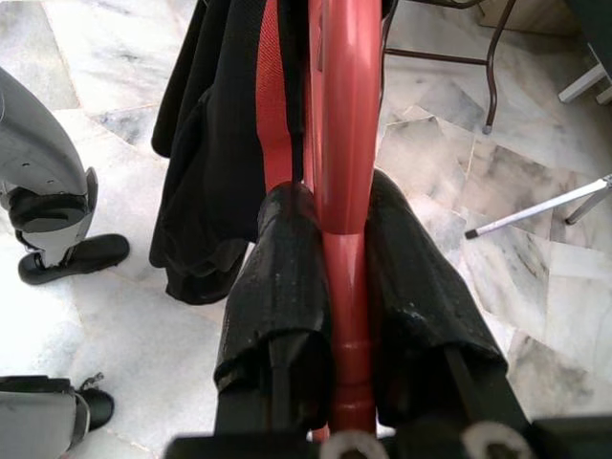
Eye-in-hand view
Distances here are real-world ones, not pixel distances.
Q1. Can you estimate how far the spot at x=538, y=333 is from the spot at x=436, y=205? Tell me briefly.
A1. Straight line: 45.2 centimeters.

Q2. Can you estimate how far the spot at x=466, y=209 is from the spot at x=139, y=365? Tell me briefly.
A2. Straight line: 96.2 centimeters.

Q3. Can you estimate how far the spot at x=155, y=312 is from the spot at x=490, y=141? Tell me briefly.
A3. Straight line: 117.9 centimeters.

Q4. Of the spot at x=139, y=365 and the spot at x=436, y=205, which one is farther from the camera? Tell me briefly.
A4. Looks like the spot at x=436, y=205.

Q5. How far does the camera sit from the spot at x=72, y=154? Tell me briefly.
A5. Close to 40.5 centimeters.

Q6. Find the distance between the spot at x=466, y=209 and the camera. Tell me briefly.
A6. Close to 116.2 centimeters.

